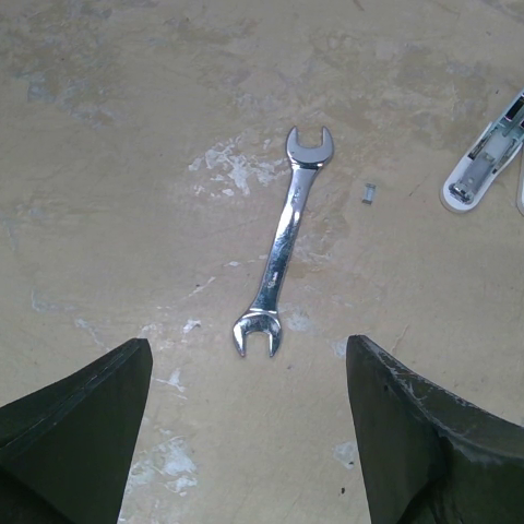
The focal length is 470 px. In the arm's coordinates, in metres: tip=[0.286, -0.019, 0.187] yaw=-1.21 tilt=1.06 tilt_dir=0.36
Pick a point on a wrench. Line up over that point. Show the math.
Wrench: pixel (258, 321)
Spot straight below the gripper: (259, 362)
Gap right in the picture ≈ -0.001 m
Gap up in the picture ≈ 0.027 m
Picture right, in the arm's axes = (cos(yaw), sin(yaw)) = (cos(-1.21), sin(-1.21)) = (0.353, -0.936)
Picture up, in the arm's axes = (-sin(yaw), cos(yaw)) = (0.936, 0.353)
Move = gap right × picture right + gap up × picture up = -0.001 × (0.353, -0.936) + 0.027 × (0.936, 0.353) = (0.025, 0.010) m
New position = tip + move = (0.286, -0.019) + (0.025, 0.010) = (0.311, -0.009) m
Distance to move = √(0.025² + 0.010²) = 0.027 m
Lined up to begin with (within 0.02 m)? 0.027 ≥ 0.02, so no
